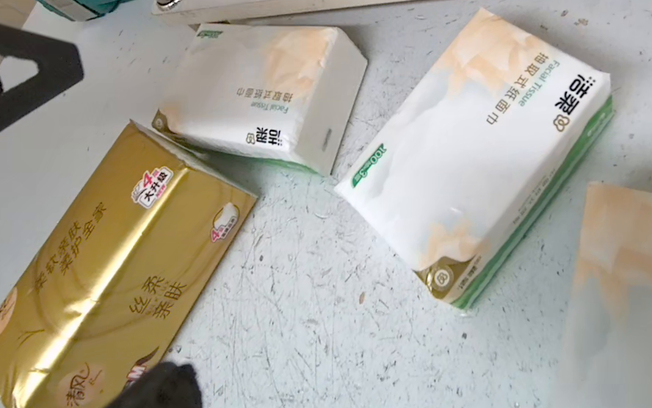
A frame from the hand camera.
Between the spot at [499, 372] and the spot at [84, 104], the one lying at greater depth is the spot at [84, 104].
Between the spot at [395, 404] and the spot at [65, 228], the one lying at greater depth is the spot at [65, 228].
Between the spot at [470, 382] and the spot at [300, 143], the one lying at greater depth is the spot at [300, 143].
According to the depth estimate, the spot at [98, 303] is 33.7 cm from the camera.
